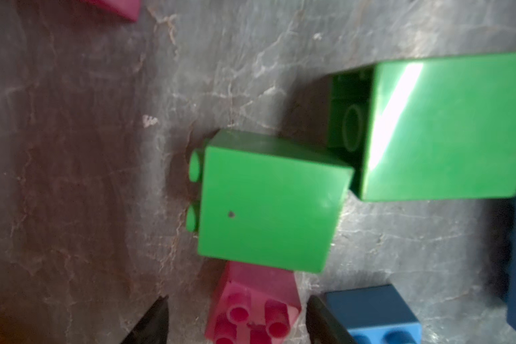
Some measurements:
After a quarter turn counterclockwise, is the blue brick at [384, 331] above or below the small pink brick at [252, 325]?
above
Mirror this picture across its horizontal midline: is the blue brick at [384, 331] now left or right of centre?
right
